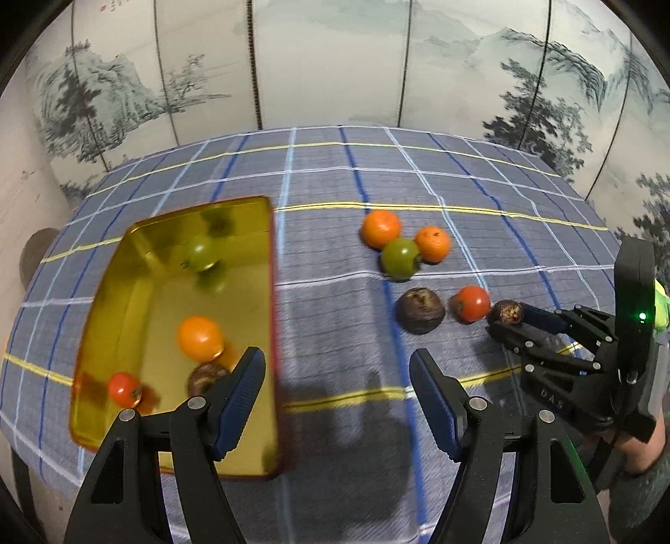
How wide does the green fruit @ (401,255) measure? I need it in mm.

36 millimetres

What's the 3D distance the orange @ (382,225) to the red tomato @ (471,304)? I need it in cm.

11.1 centimetres

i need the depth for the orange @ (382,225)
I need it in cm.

24.0 centimetres

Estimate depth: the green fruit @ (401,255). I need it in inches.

8.5 inches

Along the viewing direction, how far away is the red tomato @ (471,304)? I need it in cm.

19.2 centimetres

